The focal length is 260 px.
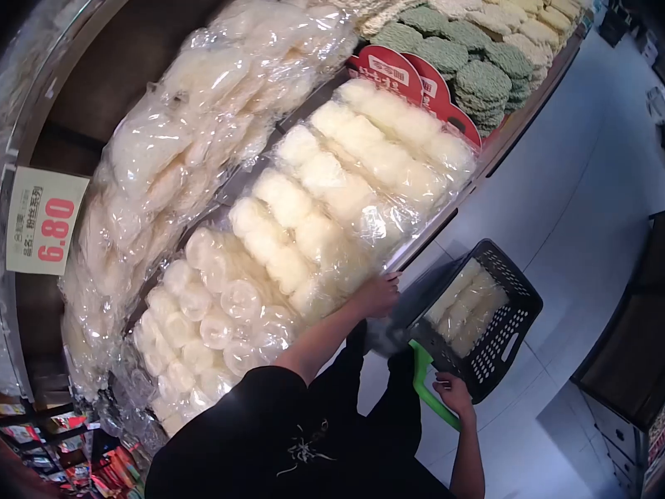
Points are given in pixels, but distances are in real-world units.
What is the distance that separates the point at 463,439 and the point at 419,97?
2.502ft

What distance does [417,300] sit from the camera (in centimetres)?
130.4

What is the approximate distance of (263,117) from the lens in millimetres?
512

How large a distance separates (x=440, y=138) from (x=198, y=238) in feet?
2.03

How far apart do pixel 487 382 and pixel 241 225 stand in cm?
93.3

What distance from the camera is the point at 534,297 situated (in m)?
0.75

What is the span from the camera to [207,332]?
529 mm

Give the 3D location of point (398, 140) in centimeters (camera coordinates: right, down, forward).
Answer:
(14.3, -24.0, 51.0)

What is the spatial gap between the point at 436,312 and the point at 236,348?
834mm

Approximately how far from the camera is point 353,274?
0.55 m

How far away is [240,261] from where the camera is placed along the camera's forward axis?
596mm

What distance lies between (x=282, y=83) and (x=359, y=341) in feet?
4.15

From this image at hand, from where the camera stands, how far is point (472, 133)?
44.6 centimetres

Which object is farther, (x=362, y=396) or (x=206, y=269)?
(x=362, y=396)

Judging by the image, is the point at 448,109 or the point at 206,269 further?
the point at 206,269

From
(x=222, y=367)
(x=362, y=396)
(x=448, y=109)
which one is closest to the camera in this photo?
(x=448, y=109)

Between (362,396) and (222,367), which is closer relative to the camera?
(222,367)

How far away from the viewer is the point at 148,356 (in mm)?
562

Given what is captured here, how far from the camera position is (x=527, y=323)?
28.60 inches

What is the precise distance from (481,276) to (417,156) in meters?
0.79

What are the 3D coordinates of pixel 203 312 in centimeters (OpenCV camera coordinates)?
(-30.8, 14.7, 53.9)

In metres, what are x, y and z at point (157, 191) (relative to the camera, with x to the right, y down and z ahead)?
(-0.360, -0.123, 0.429)

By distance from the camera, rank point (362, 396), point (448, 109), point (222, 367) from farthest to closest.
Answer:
point (362, 396) → point (222, 367) → point (448, 109)
